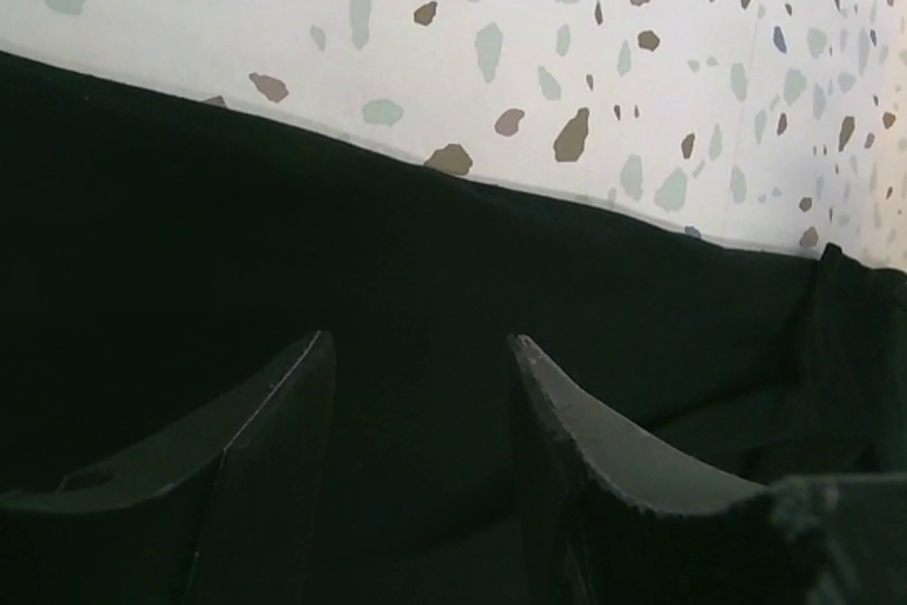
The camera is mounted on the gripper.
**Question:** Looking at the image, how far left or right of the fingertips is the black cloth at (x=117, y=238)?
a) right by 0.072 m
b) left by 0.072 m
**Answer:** b

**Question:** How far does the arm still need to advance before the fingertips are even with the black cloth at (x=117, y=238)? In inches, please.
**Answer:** 0.9 in

